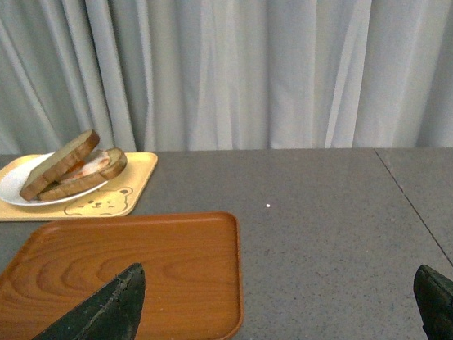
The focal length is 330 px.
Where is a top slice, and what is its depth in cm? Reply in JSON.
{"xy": [66, 157], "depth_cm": 52.7}
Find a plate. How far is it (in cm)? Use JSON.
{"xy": [10, 186], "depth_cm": 59.0}
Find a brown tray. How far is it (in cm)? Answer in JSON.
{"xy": [188, 253], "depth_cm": 45.1}
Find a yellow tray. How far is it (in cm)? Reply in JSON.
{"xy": [114, 200], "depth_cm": 57.2}
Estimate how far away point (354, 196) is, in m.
0.571
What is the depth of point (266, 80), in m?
0.657
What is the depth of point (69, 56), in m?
0.613
